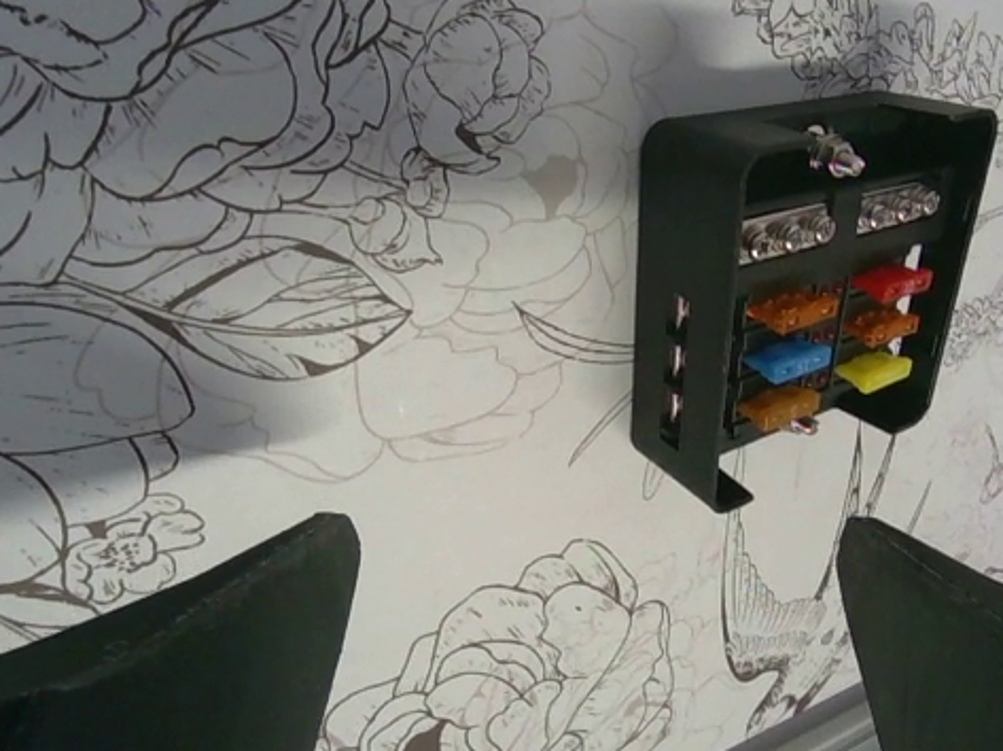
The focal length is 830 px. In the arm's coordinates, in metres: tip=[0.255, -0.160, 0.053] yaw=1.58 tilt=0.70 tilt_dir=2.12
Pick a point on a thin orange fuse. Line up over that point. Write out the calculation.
Thin orange fuse: pixel (796, 310)
Going straight down, the gripper lands at: (446, 419)
Error right in the picture ≈ 0.072 m
Error up in the picture ≈ 0.018 m
Picture right, in the arm's axes = (cos(yaw), sin(yaw)) = (cos(1.58), sin(1.58)) = (-0.009, 1.000)
Picture up, in the arm's axes = (-sin(yaw), cos(yaw)) = (-1.000, -0.009)
Move = error right × picture right + error up × picture up = 0.072 × (-0.009, 1.000) + 0.018 × (-1.000, -0.009) = (-0.019, 0.072) m
New position = tip + move = (0.255, -0.160) + (-0.019, 0.072) = (0.236, -0.088) m
Distance to move = √((-0.019)² + 0.072²) = 0.074 m
Lined up already (within 0.02 m)? 0.074 ≥ 0.02, so no
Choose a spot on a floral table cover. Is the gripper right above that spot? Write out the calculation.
Floral table cover: pixel (280, 200)
Going straight down, the gripper lands at: (446, 419)
Error right in the picture ≈ -0.027 m
Error up in the picture ≈ 0.053 m
Picture right, in the arm's axes = (cos(yaw), sin(yaw)) = (cos(1.58), sin(1.58)) = (-0.009, 1.000)
Picture up, in the arm's axes = (-sin(yaw), cos(yaw)) = (-1.000, -0.009)
Move = error right × picture right + error up × picture up = -0.027 × (-0.009, 1.000) + 0.053 × (-1.000, -0.009) = (-0.053, -0.027) m
New position = tip + move = (0.255, -0.160) + (-0.053, -0.027) = (0.202, -0.187) m
Distance to move = √((-0.053)² + (-0.027)²) = 0.059 m
Lined up (within 0.02 m)? 0.059 ≥ 0.02, so no
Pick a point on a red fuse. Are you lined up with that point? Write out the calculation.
Red fuse: pixel (885, 285)
Going straight down, the gripper lands at: (446, 419)
Error right in the picture ≈ 0.103 m
Error up in the picture ≈ 0.018 m
Picture right, in the arm's axes = (cos(yaw), sin(yaw)) = (cos(1.58), sin(1.58)) = (-0.009, 1.000)
Picture up, in the arm's axes = (-sin(yaw), cos(yaw)) = (-1.000, -0.009)
Move = error right × picture right + error up × picture up = 0.103 × (-0.009, 1.000) + 0.018 × (-1.000, -0.009) = (-0.019, 0.103) m
New position = tip + move = (0.255, -0.160) + (-0.019, 0.103) = (0.236, -0.057) m
Distance to move = √((-0.019)² + 0.103²) = 0.105 m
Lined up (within 0.02 m)? 0.105 ≥ 0.02, so no
